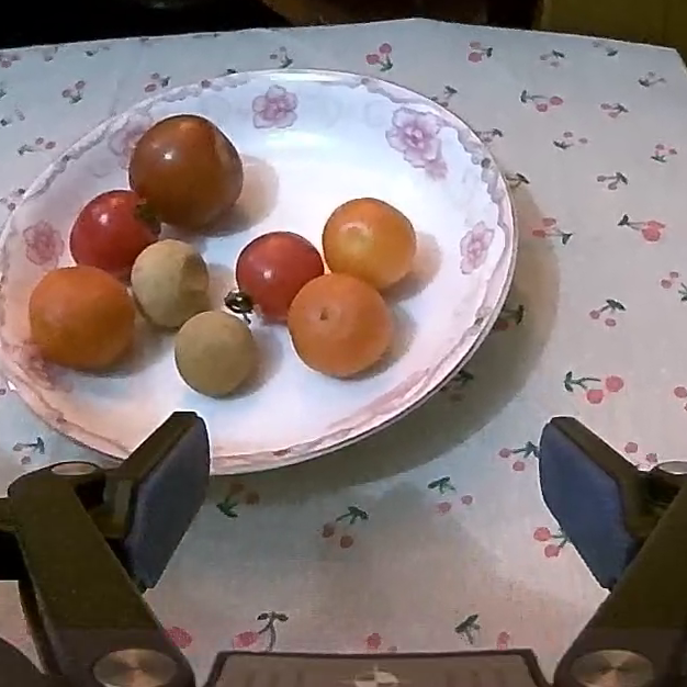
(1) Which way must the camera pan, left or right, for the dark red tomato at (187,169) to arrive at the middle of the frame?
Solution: left
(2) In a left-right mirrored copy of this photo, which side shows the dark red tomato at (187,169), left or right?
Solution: right
